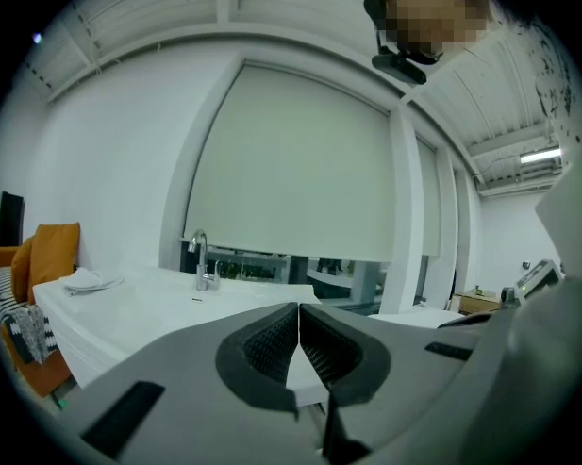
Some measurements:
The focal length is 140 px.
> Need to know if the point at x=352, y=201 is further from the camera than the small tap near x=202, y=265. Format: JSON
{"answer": true}
